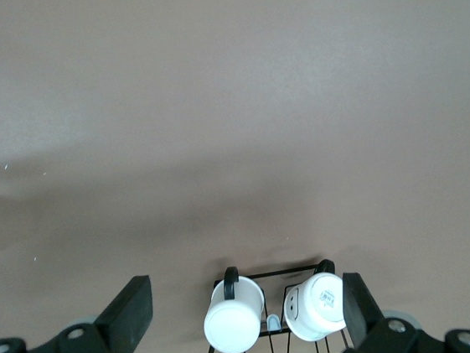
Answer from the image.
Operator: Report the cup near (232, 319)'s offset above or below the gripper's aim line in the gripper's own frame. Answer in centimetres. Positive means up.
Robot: -21.2
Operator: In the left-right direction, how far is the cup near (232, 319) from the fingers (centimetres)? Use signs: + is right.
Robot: -4.1
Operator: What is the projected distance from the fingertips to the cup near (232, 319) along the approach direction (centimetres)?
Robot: 29.5
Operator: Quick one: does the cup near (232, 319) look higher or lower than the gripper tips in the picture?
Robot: lower
